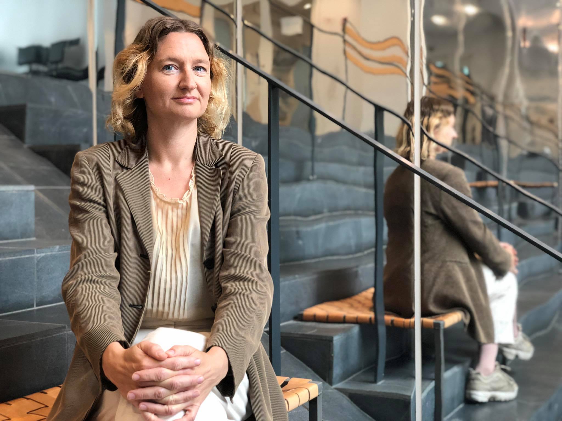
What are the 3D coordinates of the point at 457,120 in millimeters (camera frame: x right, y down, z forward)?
(869, -441, 2998)

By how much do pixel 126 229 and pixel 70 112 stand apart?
2.33 m

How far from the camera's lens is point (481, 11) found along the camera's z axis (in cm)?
315

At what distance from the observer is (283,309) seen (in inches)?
93.0

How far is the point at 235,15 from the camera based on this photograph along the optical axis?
108 inches

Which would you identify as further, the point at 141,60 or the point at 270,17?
the point at 270,17

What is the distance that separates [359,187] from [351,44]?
589 millimetres

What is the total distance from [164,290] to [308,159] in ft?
4.75

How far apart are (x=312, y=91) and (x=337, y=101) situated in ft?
0.68

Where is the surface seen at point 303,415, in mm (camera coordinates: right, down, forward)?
(70, 655, 1946)

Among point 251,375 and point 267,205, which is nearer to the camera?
point 251,375

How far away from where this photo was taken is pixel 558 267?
2.89 meters

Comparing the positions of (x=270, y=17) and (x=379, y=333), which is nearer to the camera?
(x=379, y=333)

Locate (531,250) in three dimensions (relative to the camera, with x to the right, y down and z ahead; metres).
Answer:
(1.06, 0.17, 2.59)

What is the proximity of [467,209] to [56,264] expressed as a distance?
1.49 meters

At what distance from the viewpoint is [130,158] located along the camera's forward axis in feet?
4.47

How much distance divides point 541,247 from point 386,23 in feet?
3.50

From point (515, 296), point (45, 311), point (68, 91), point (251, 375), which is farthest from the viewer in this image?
point (68, 91)

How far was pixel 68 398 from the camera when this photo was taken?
1.23 metres

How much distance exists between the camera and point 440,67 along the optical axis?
9.45 ft

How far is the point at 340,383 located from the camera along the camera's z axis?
7.25 ft

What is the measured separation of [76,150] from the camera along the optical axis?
3002 millimetres

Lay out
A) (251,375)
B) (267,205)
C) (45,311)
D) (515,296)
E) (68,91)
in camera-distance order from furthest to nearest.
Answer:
1. (68,91)
2. (515,296)
3. (45,311)
4. (267,205)
5. (251,375)
